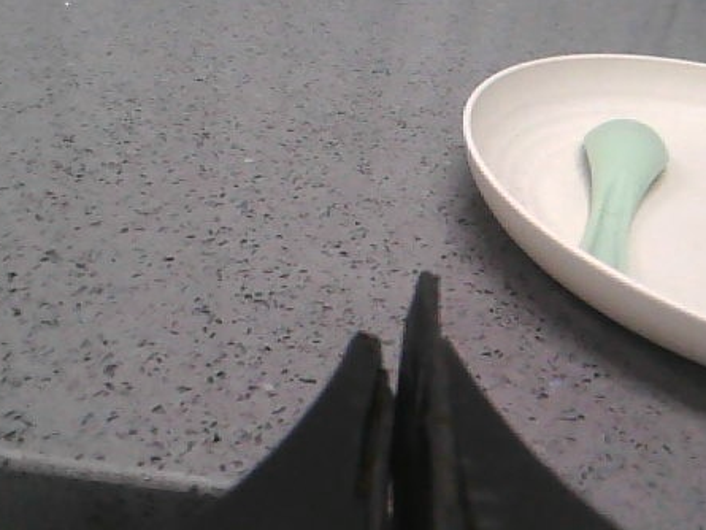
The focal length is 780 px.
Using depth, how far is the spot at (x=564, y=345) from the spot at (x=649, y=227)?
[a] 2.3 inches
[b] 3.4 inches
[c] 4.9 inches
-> b
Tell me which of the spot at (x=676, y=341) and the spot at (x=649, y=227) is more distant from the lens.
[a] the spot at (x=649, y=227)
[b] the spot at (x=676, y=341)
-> a
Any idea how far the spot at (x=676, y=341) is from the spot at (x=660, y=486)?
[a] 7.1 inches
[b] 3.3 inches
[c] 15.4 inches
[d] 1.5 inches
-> d
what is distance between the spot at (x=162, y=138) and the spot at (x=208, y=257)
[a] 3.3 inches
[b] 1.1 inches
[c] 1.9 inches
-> a
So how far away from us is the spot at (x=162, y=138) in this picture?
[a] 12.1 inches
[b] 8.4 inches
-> a
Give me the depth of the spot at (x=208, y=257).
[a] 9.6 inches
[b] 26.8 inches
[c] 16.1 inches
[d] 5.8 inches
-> a
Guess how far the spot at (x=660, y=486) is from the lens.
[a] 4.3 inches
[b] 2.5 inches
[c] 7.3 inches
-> c
